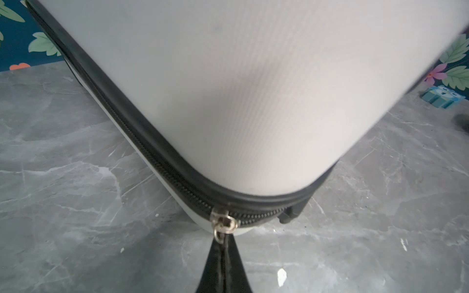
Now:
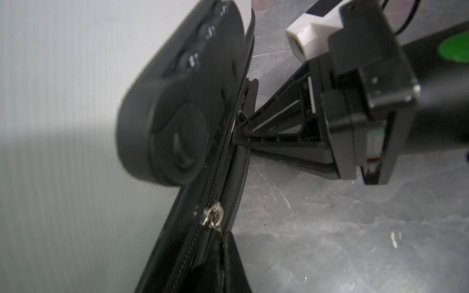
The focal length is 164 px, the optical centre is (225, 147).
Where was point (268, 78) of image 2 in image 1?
hidden
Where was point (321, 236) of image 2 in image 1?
[352, 239]
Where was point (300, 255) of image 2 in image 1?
[339, 255]
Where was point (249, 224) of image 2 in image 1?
[291, 226]
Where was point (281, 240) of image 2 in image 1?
[321, 241]
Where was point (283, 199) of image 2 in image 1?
[317, 205]
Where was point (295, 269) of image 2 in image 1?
[337, 267]
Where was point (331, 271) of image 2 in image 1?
[366, 269]
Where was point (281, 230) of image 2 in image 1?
[320, 233]
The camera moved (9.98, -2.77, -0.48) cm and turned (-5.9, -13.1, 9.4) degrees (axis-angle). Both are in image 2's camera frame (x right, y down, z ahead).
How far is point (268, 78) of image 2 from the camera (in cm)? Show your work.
Match in image 1: hidden, so can't triangulate
Estimated depth ≈ 28.3 cm
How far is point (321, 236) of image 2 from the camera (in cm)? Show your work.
Match in image 1: (352, 239)
Lens distortion: small, but non-square pixels can throw off triangulation
Estimated depth ≈ 15.3 cm
